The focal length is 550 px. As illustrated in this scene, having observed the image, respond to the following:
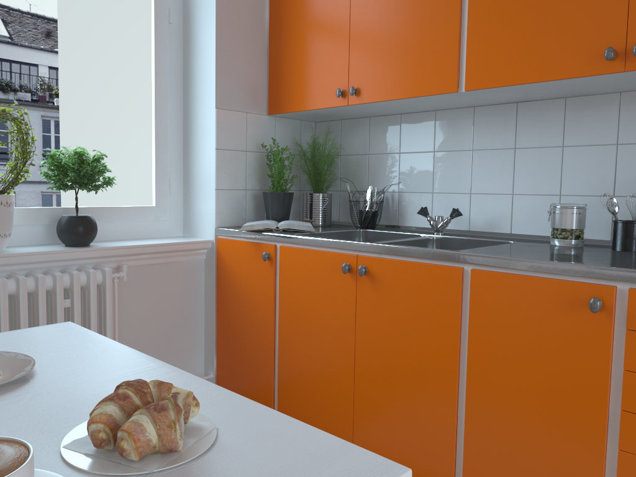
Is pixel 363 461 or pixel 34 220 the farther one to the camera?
pixel 34 220

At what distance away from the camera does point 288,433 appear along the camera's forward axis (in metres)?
0.64

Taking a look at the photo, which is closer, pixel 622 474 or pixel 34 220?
pixel 622 474

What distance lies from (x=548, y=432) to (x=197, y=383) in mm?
1169

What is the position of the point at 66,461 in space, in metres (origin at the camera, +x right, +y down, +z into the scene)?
(-0.24, 0.23, 0.56)

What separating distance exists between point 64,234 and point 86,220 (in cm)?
10

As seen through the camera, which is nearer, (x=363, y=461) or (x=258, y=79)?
(x=363, y=461)

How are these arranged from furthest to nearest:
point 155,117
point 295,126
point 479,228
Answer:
point 295,126, point 155,117, point 479,228

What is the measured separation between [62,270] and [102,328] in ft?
0.91

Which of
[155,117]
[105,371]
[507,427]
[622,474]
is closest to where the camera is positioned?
[105,371]

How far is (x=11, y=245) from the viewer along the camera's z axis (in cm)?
220

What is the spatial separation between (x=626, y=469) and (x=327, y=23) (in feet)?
6.50

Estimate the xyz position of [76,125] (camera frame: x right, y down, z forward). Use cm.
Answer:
(-96, -45, 233)

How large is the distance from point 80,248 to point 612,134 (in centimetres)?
204

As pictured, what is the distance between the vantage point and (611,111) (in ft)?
6.52

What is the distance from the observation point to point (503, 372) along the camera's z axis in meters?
1.62

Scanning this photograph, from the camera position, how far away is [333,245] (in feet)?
6.77

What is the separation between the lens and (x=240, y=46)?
2.61 metres

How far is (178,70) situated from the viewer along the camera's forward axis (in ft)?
8.81

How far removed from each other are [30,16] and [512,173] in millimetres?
2031

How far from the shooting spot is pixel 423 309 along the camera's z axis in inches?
70.8

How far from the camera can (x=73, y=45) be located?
2.30m

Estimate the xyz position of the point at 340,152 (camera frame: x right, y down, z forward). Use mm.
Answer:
(206, -420, 2894)
